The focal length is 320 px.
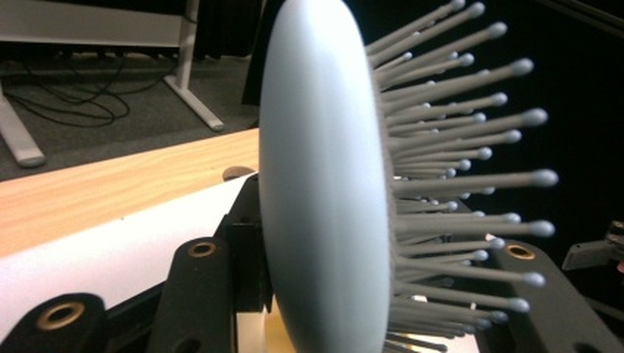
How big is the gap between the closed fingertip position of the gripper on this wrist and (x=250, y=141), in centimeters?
36.1

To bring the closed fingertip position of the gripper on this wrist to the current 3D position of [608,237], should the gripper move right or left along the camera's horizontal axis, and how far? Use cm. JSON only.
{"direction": "right", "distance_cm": 26.2}

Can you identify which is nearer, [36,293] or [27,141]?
[36,293]

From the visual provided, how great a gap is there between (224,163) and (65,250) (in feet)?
0.640

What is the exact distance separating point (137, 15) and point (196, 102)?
437 millimetres

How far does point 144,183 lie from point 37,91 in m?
1.426

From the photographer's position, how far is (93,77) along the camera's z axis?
1.522 m

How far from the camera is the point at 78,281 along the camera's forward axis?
8.76 inches

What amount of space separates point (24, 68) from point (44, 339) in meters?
1.889

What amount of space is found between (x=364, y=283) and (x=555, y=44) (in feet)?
3.435

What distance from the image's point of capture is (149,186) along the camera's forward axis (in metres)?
0.334

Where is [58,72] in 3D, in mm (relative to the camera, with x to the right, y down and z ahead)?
(-1168, -478, 1455)

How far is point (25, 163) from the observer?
1.037 metres

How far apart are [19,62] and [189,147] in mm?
1602

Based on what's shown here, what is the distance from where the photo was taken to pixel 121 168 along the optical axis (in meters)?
0.339

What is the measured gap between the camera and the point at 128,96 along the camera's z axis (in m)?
1.515

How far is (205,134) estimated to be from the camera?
4.919ft

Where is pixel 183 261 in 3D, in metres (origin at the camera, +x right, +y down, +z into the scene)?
(-0.029, 0.019, 0.070)

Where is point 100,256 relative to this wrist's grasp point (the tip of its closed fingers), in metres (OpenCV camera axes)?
(-0.170, 0.053, 0.127)

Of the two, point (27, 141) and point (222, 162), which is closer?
point (222, 162)

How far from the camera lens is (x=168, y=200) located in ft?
1.077

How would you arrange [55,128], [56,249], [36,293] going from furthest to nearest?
[55,128] > [56,249] > [36,293]

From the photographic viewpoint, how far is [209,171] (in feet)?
1.253

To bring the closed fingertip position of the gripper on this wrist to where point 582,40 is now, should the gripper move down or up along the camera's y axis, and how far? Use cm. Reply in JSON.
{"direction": "up", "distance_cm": 35.4}

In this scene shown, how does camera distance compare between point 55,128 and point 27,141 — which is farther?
point 55,128

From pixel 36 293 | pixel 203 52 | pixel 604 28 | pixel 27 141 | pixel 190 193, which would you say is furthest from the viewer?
pixel 203 52

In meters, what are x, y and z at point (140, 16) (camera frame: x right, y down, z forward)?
(-0.737, -0.687, 1.360)
